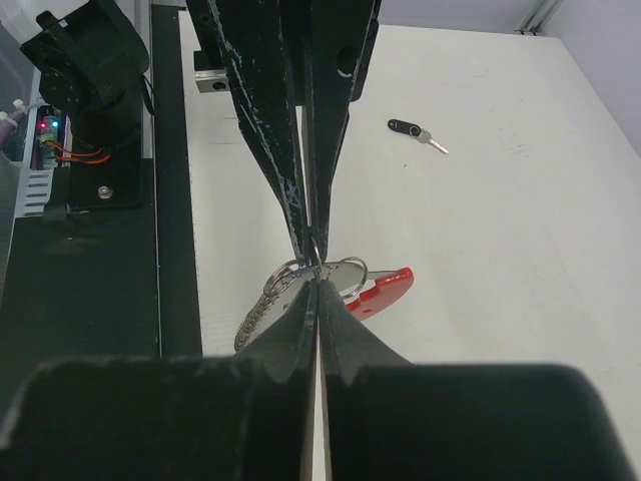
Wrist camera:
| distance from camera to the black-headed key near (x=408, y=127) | 54.4 cm. |
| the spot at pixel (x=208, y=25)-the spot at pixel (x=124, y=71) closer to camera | The spot at pixel (x=208, y=25). |
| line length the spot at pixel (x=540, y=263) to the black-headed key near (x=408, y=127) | 24.8 cm. |
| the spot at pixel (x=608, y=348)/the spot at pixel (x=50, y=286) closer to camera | The spot at pixel (x=50, y=286). |
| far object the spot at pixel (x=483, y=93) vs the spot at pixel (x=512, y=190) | The spot at pixel (x=483, y=93). |
